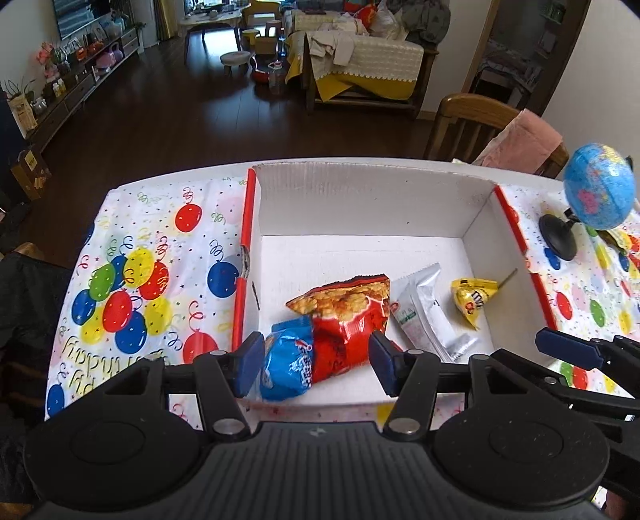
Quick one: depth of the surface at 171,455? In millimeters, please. 46 millimetres
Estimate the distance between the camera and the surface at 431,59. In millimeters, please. 1463 millimetres
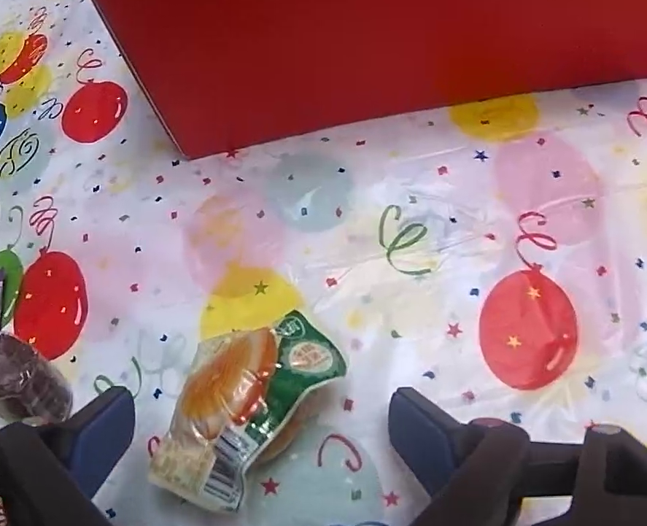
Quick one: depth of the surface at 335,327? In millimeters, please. 186 millimetres
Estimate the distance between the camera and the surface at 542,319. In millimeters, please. 176 millimetres
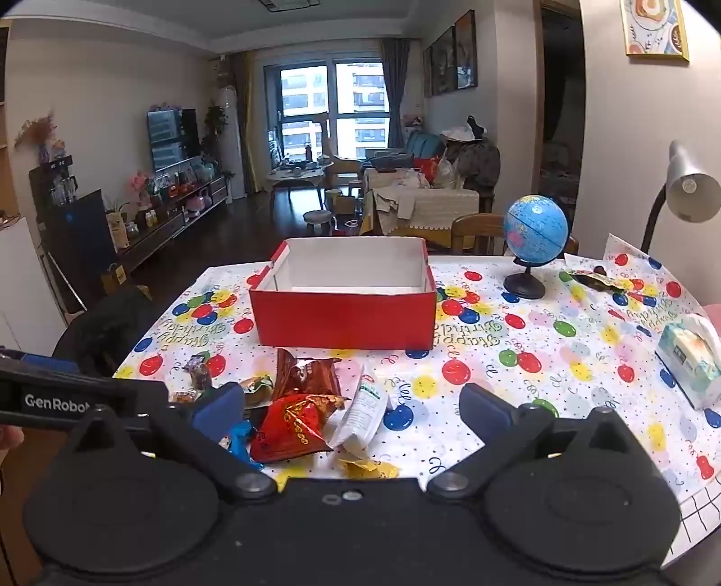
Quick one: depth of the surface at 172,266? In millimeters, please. 2662 millimetres
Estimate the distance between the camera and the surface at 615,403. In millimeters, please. 372 millimetres
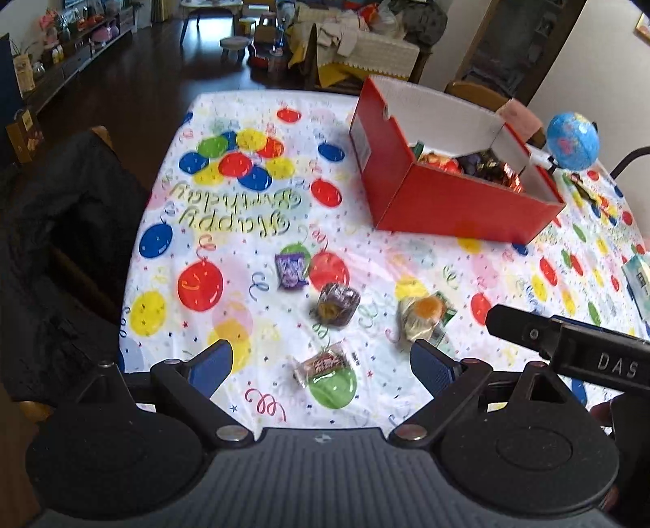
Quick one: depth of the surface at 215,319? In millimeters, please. 254 millimetres
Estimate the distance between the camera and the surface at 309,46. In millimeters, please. 1559 millimetres
